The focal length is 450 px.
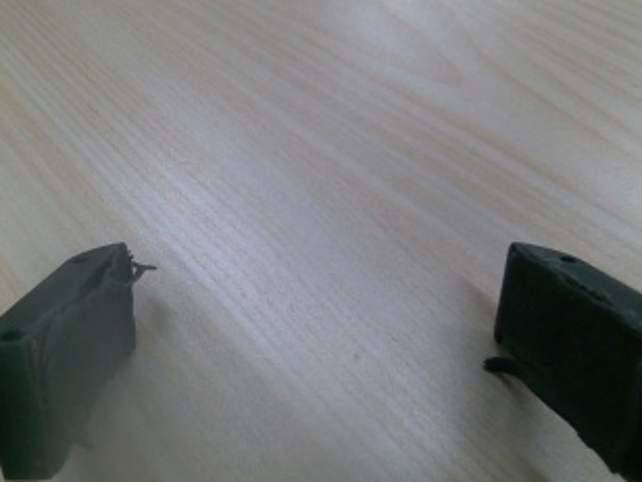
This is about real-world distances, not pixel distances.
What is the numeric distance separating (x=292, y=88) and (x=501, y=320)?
0.088 metres

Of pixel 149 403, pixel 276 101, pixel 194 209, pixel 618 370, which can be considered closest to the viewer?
pixel 618 370

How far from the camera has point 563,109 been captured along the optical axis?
0.144 metres

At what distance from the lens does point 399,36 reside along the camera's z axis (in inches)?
6.08

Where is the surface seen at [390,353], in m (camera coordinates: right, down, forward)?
(0.015, 0.025, 0.103)

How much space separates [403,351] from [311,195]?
0.151 feet

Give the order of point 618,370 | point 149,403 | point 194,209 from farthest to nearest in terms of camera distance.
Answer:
point 194,209
point 149,403
point 618,370

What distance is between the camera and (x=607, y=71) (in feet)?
0.502

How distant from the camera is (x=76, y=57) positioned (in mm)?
140

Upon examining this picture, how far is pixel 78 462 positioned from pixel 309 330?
5.5cm

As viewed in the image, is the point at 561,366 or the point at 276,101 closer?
the point at 561,366

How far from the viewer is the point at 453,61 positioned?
0.493 ft

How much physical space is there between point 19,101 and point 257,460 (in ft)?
0.408

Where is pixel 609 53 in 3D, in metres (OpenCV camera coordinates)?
(0.094, -0.061, 0.158)

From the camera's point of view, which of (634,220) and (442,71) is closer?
(634,220)

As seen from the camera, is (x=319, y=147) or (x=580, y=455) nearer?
(x=580, y=455)

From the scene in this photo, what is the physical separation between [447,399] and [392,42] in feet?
0.370

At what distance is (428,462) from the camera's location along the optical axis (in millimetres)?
94

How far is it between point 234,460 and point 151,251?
5.2 cm

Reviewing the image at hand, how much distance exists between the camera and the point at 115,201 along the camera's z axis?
0.116 metres

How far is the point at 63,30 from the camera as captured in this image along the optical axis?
0.479ft

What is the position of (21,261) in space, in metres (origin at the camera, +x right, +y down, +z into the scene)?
(-0.074, 0.005, 0.105)

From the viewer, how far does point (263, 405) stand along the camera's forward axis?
0.095 meters
